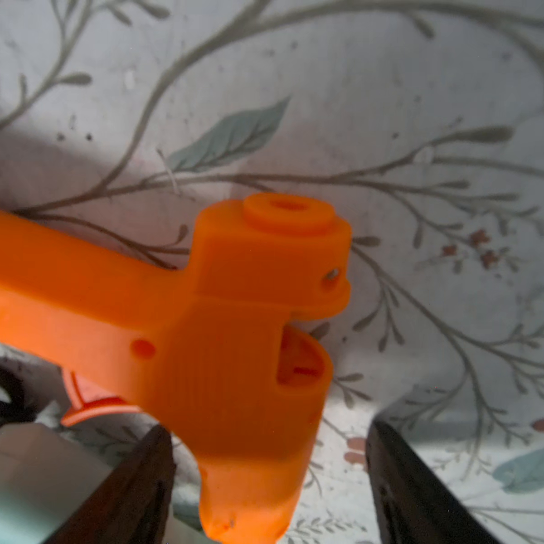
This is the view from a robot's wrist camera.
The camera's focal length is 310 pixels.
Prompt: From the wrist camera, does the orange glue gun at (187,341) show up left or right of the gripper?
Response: left

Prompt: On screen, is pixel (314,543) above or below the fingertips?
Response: below

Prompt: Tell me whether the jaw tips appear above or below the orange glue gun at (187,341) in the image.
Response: below

